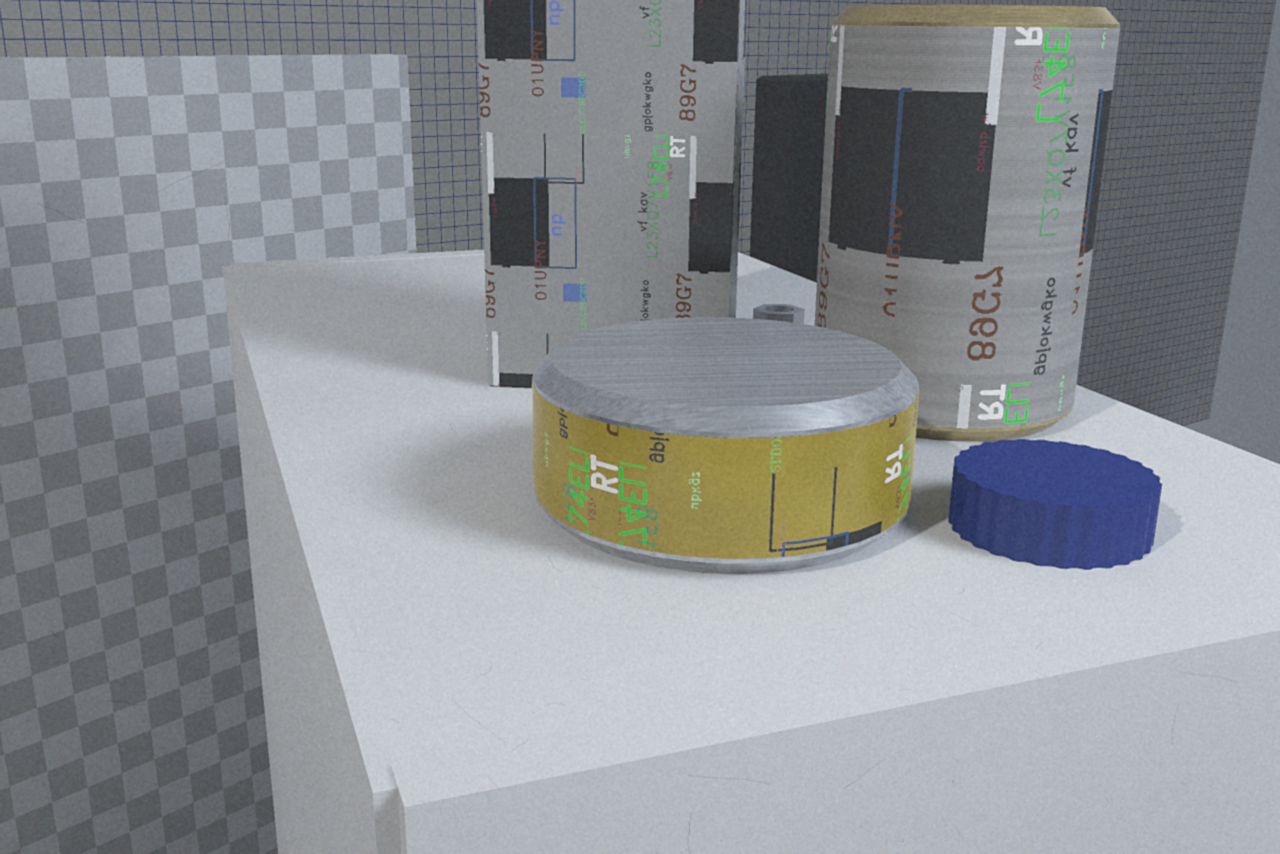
The surface at (1109, 48) is more remote from the camera than the can near (724, 442) by seven centimetres.
Relative to the camera, the cap near (1054, 503) sits at a depth of twenty-five centimetres.
Of the two, the surface at (498, 318) and the surface at (84, 287), the one nearest the camera is the surface at (498, 318).
A straight line from the cap near (1054, 503) to the can near (724, 442) would be seven centimetres long.
As the crow flies, the surface at (468, 219) to the surface at (84, 287) is two hundred fourteen centimetres.
Between the surface at (468, 219) and the surface at (296, 301), the more distant from the lens is the surface at (468, 219).
